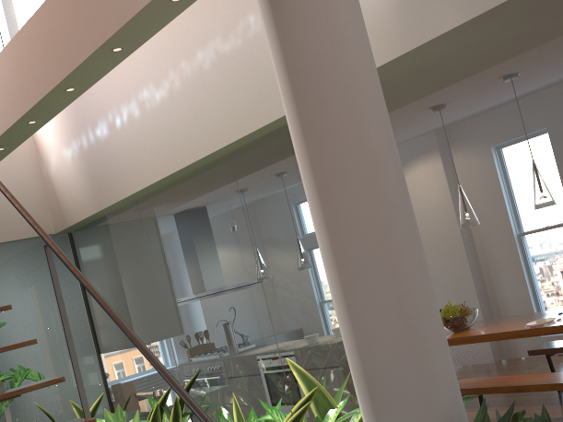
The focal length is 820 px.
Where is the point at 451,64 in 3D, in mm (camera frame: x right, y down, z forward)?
(780, -672, 3738)

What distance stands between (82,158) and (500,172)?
4.84 meters

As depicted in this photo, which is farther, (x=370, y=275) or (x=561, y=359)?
(x=561, y=359)

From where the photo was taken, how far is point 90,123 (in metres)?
5.61

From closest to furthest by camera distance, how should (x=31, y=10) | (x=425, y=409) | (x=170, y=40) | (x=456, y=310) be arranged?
(x=425, y=409), (x=170, y=40), (x=456, y=310), (x=31, y=10)

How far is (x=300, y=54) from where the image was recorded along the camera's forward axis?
101 inches

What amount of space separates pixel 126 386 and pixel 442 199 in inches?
181

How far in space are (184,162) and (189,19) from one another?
0.80 m

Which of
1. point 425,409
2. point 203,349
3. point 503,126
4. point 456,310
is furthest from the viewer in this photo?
point 503,126

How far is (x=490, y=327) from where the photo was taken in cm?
653

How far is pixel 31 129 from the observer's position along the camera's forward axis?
4.86 m

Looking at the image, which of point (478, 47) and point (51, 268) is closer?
point (51, 268)

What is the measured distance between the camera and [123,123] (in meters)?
5.24

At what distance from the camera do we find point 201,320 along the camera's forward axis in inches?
203

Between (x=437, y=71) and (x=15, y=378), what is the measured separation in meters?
2.95

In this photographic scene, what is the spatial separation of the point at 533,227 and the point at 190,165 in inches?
201

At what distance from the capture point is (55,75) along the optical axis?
411 centimetres

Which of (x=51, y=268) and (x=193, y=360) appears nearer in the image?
(x=51, y=268)

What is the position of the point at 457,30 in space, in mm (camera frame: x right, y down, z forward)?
(680, -696, 3142)

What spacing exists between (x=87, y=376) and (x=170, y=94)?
2.66 m

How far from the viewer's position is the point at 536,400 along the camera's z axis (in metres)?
6.68

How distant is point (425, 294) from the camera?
8.30 ft

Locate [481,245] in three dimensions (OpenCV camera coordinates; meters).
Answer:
(2.26, 0.39, 9.11)
